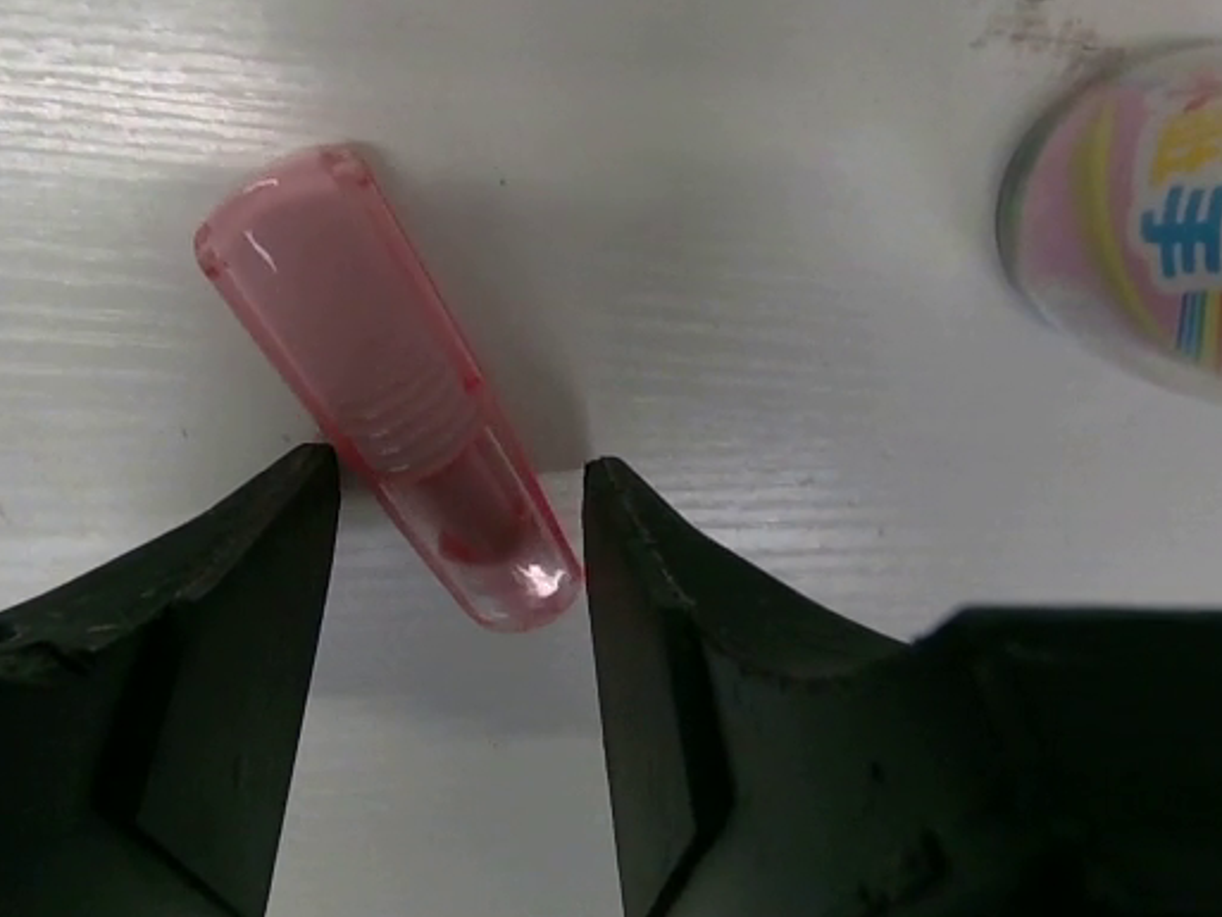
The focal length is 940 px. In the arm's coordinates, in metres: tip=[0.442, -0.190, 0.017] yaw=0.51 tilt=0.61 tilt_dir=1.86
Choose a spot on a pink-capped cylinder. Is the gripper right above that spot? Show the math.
Pink-capped cylinder: pixel (1139, 227)
Going straight down, the gripper lands at: (452, 470)
Error right in the image ≈ 0.088 m
Error up in the image ≈ 0.041 m
Image right, in the arm's axes = (cos(yaw), sin(yaw)) = (cos(0.51), sin(0.51)) = (0.873, 0.488)
Image up, in the arm's axes = (-sin(yaw), cos(yaw)) = (-0.488, 0.873)
Move = error right × image right + error up × image up = 0.088 × (0.873, 0.488) + 0.041 × (-0.488, 0.873) = (0.057, 0.079) m
Goal = tip + move = (0.442, -0.190) + (0.057, 0.079) = (0.499, -0.111) m
Length of the move = √(0.057² + 0.079²) = 0.097 m
Lined up (within 0.02 m)? 0.097 ≥ 0.02, so no
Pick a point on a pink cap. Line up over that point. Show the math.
Pink cap: pixel (384, 382)
Going straight down, the gripper lands at: (452, 470)
Error right in the image ≈ -0.010 m
Error up in the image ≈ 0.016 m
Image right, in the arm's axes = (cos(yaw), sin(yaw)) = (cos(0.51), sin(0.51)) = (0.873, 0.488)
Image up, in the arm's axes = (-sin(yaw), cos(yaw)) = (-0.488, 0.873)
Move = error right × image right + error up × image up = -0.010 × (0.873, 0.488) + 0.016 × (-0.488, 0.873) = (-0.017, 0.009) m
Goal = tip + move = (0.442, -0.190) + (-0.017, 0.009) = (0.425, -0.181) m
Length of the move = √((-0.017)² + 0.009²) = 0.019 m
Already lined up (within 0.02 m)? 0.019 < 0.02, so yes
